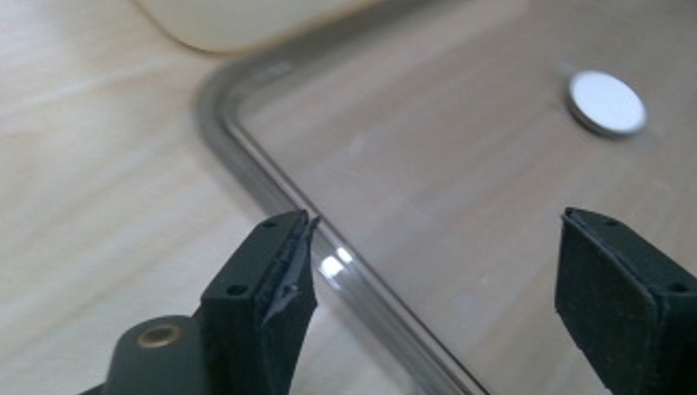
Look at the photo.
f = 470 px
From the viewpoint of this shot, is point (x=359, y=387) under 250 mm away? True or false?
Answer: True
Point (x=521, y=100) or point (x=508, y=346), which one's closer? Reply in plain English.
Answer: Point (x=508, y=346), it seems.
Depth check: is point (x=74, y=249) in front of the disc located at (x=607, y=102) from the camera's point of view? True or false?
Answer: True
